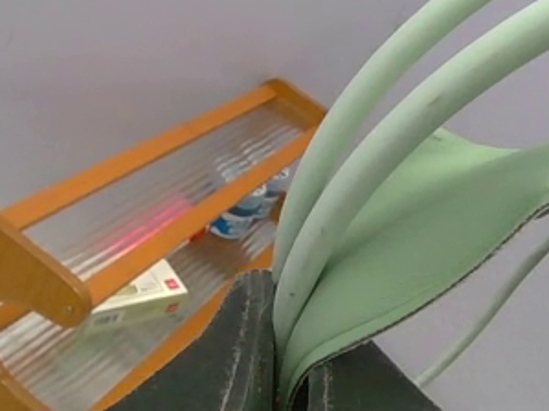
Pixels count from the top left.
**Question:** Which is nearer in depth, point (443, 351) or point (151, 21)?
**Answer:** point (151, 21)

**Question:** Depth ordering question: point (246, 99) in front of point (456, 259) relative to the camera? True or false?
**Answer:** False.

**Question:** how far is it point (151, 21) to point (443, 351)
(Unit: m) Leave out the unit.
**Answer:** 0.575

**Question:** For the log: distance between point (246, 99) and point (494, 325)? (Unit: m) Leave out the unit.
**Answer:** 0.432

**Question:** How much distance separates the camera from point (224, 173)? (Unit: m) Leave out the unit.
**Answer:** 0.781

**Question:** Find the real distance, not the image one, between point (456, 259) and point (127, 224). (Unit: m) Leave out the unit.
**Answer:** 0.567

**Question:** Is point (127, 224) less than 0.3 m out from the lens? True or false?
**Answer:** False.

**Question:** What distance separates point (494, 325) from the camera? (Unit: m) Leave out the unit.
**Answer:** 0.922

